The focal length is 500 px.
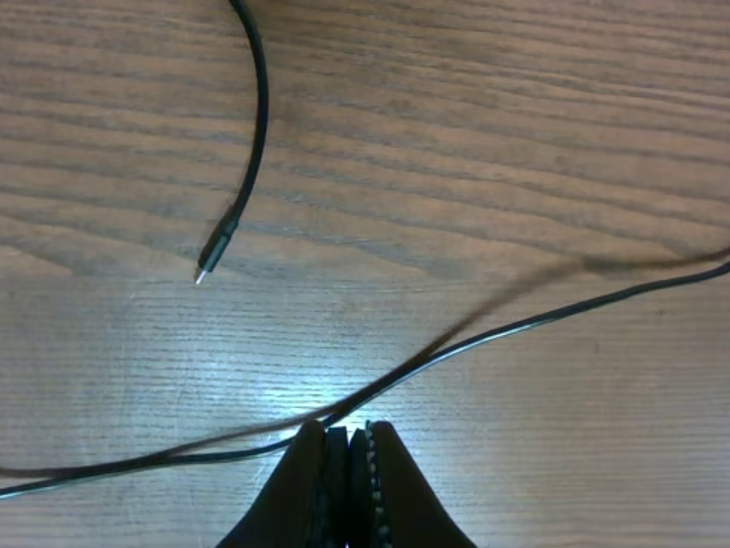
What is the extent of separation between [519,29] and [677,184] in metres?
0.111

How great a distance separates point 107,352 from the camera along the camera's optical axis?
0.726 feet

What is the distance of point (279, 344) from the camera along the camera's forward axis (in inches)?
9.20

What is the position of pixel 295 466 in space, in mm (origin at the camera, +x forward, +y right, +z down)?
(73, -10, 29)

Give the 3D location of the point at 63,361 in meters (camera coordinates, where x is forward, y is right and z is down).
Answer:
(0.219, -0.138, 0.040)

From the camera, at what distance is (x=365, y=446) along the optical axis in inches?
3.28

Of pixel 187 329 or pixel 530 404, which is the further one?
pixel 530 404

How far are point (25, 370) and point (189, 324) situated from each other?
0.251ft

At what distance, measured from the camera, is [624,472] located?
0.281 m

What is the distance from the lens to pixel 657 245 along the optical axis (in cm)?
25.5

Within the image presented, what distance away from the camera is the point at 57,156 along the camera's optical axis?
20.1 centimetres

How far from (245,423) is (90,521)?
0.092 meters

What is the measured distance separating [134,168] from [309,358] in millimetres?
116

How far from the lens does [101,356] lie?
0.221 meters

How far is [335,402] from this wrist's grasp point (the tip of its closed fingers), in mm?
153

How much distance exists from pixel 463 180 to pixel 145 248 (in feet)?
0.483

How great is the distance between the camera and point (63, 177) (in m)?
0.203

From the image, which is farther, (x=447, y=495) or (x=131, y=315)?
(x=447, y=495)

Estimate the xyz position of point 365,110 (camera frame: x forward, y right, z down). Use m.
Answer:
(0.218, 0.000, -0.072)

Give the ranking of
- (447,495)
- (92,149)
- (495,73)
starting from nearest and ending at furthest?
(92,149)
(495,73)
(447,495)

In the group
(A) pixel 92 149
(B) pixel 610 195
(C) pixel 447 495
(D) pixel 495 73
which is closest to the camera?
(A) pixel 92 149

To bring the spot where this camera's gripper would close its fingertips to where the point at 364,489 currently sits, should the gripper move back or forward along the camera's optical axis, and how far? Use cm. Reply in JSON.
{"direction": "back", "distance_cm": 1.8}

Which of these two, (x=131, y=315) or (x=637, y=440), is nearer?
(x=131, y=315)

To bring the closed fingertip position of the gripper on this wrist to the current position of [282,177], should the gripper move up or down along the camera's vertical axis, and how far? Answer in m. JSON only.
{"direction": "up", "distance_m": 0.077}

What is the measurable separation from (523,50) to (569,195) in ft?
0.231

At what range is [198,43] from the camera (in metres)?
0.202

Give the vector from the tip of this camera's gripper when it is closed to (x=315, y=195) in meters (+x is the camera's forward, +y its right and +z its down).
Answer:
(0.127, -0.018, -0.069)
